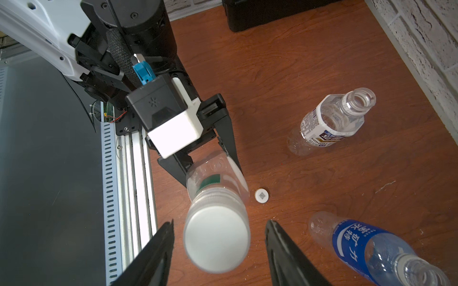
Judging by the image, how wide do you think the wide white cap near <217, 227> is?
About 3.6 cm across.
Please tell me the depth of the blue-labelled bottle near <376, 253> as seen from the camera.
Looks like 18.9 cm.
